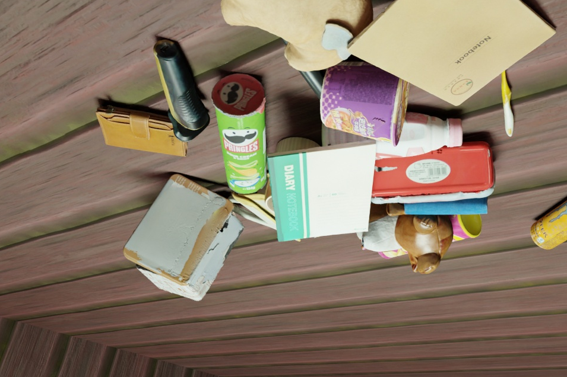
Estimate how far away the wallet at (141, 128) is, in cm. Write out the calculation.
Edges: (101, 129), (186, 142)
Real size parallel to the image plane: about 13.8 cm
Apparent size = sqrt((186 - 101)^2 + (142 - 129)^2) = 86 px
Focal length: about 540 px
Depth = focal length * real size / apparent size = 540 * 13.8 / 86 = 86.7 cm
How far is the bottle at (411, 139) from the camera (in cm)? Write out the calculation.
Edges: (321, 145), (461, 125)
Real size parallel to the image plane: about 20.3 cm
Apparent size = sqrt((461 - 321)^2 + (145 - 125)^2) = 141 px
Depth = focal length * real size / apparent size = 540 * 20.3 / 141 = 77.7 cm
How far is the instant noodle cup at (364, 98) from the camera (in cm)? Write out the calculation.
Edges: (321, 88), (406, 111)
Real size parallel to the image plane: about 11.1 cm
Apparent size = sqrt((406 - 321)^2 + (111 - 88)^2) = 88 px
Depth = focal length * real size / apparent size = 540 * 11.1 / 88 = 68.1 cm
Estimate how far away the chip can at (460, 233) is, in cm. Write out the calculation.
Edges: (378, 252), (482, 226)
Real size parallel to the image plane: about 20.5 cm
Apparent size = sqrt((482 - 378)^2 + (252 - 226)^2) = 107 px
Depth = focal length * real size / apparent size = 540 * 20.5 / 107 = 103.5 cm
